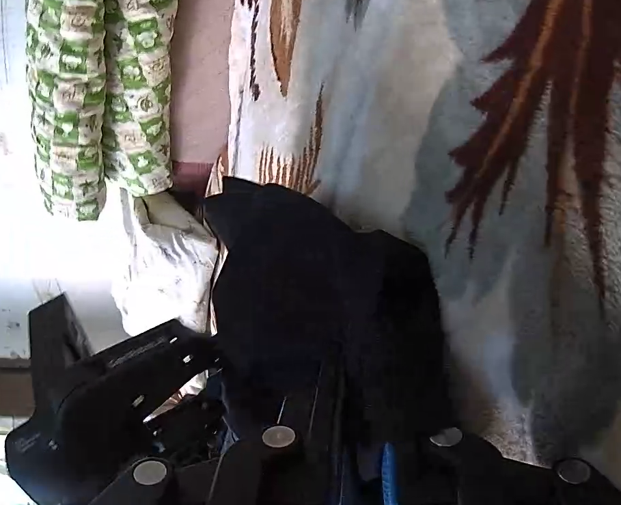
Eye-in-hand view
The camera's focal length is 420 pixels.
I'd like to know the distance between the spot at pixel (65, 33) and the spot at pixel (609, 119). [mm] 494 millimetres
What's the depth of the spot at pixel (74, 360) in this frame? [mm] 187 millimetres
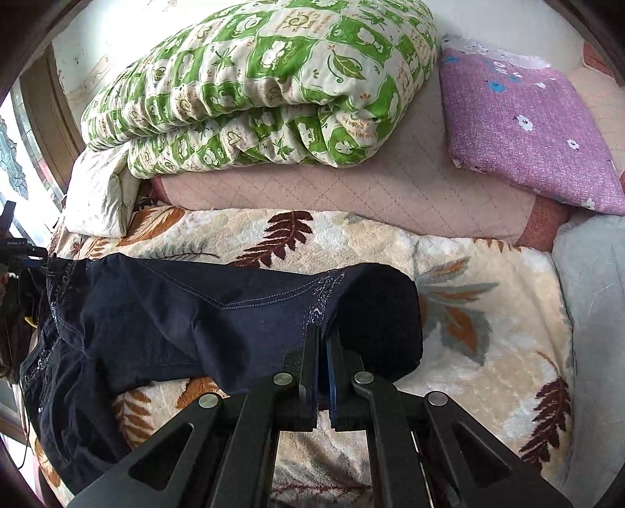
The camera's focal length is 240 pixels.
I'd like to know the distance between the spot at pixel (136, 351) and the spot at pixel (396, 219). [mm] 362 millimetres
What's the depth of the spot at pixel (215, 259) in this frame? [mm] 305 millimetres
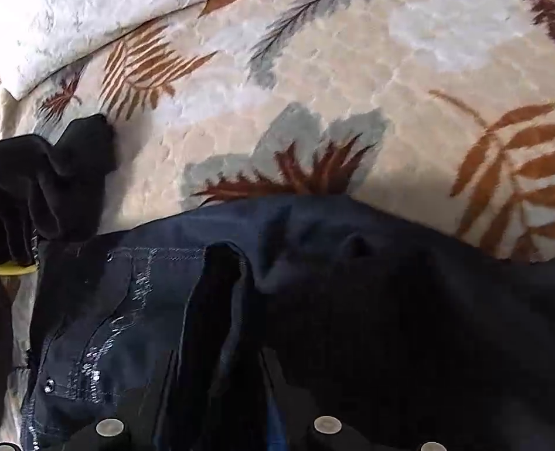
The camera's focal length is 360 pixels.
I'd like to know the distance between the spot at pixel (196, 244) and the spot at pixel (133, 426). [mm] 145 millimetres
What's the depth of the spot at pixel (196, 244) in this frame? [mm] 211 millimetres
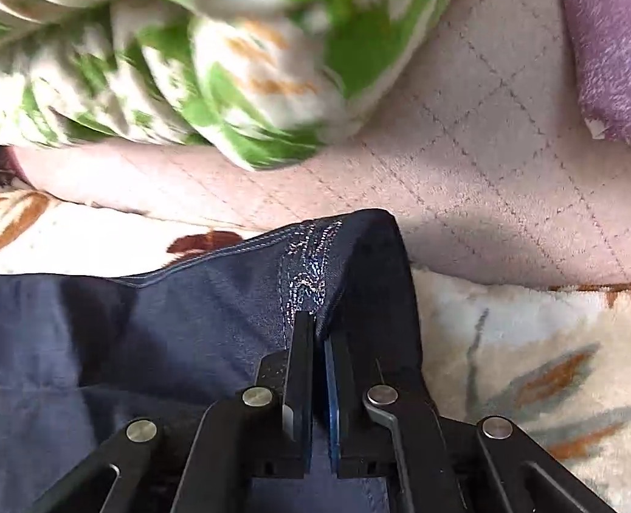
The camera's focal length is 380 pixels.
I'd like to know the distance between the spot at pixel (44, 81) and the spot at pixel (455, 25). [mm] 186 millimetres
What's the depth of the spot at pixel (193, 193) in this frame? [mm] 232 millimetres
